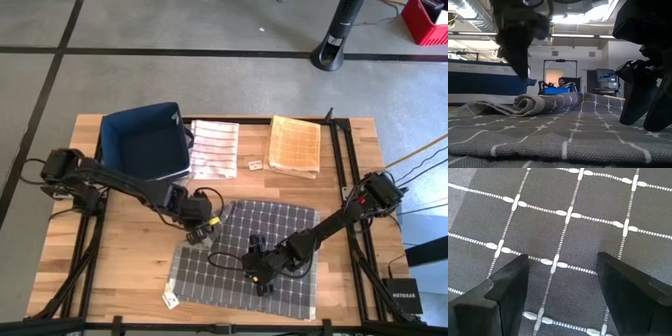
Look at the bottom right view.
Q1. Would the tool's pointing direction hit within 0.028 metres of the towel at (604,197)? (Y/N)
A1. N

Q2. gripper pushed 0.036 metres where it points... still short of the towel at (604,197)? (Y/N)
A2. N

